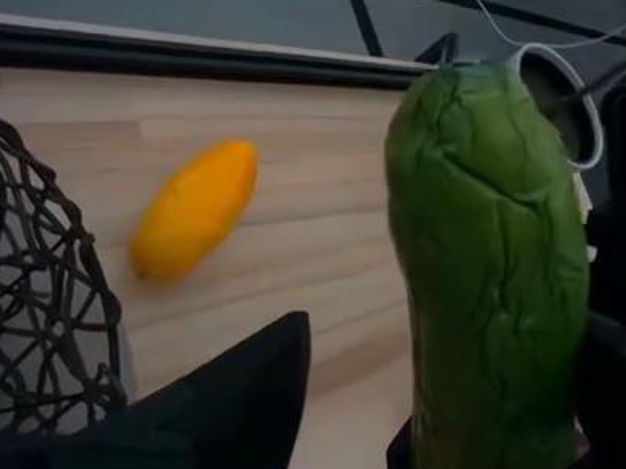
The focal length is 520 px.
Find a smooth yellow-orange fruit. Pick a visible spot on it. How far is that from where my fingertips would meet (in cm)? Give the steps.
Where the fingertips would meet: pixel (440, 337), depth ≈ 11.0 cm
Smooth yellow-orange fruit: pixel (200, 202), depth ≈ 32.9 cm
Ahead = object depth − fingertip depth = 32.9 − 11.0 = 21.9 cm
Right of the fingertips ≈ -13.3 cm
Down from the fingertips ≈ -4.8 cm
Straight-line distance = √(ahead² + right² + down²) = √(21.9² + (-13.3)² + (-4.8)²) = 26.1 cm
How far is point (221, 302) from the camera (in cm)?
36.9
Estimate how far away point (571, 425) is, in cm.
9.3
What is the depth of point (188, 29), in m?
1.39
